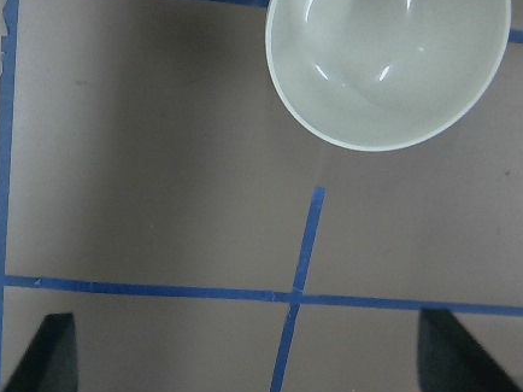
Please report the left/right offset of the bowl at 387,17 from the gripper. 0.12 m to the right
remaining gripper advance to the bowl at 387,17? 0.25 m
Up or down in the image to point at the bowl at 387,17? Up
